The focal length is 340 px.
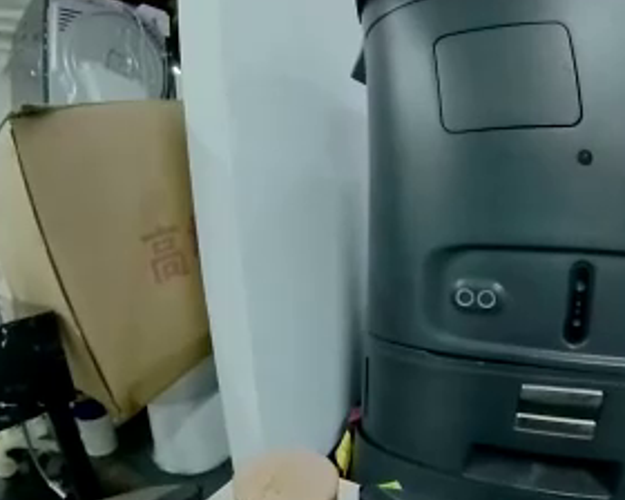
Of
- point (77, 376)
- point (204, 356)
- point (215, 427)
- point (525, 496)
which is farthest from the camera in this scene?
point (215, 427)

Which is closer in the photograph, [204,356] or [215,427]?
[204,356]

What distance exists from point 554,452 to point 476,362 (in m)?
0.158

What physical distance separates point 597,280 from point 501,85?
0.238m

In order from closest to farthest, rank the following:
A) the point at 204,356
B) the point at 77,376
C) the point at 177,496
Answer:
1. the point at 177,496
2. the point at 77,376
3. the point at 204,356

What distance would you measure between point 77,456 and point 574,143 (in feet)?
2.695

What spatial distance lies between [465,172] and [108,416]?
1.124m

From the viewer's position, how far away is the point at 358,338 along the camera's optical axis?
81.9 cm

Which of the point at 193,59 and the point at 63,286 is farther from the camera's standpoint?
the point at 193,59

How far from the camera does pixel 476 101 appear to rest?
1.233 ft

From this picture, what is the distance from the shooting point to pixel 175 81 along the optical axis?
141.3cm

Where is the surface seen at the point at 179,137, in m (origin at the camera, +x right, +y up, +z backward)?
(-0.212, 0.191, -0.534)

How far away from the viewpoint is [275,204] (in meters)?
0.551

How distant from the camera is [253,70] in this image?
51.2 centimetres

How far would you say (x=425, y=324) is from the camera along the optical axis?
0.433 m

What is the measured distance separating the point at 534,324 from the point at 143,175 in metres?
0.563

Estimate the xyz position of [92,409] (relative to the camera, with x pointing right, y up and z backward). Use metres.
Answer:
(-0.680, -0.469, -0.839)

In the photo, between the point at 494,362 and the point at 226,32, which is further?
the point at 226,32

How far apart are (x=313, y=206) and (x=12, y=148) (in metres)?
0.487

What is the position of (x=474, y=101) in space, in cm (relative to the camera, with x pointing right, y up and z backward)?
(18.6, 17.7, -37.7)

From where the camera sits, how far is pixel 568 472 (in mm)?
326

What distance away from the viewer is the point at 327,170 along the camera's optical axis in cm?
69.1

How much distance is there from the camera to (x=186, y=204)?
0.543m
